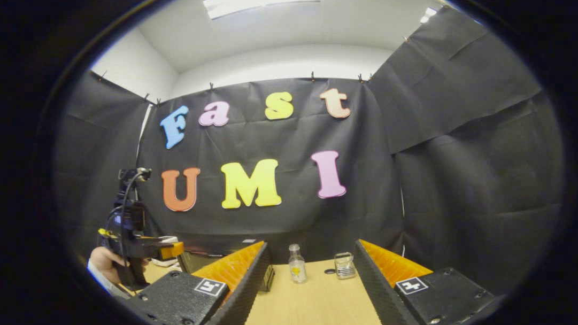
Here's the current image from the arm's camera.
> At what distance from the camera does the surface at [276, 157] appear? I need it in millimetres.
Approximately 1056 mm.
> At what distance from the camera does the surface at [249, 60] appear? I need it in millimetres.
Approximately 1729 mm.
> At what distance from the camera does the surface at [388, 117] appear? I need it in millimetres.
Approximately 989 mm.
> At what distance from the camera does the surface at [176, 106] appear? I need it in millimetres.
Approximately 1181 mm.
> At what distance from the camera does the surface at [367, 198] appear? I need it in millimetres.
Approximately 918 mm.
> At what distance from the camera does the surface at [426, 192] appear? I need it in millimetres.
Approximately 645 mm.
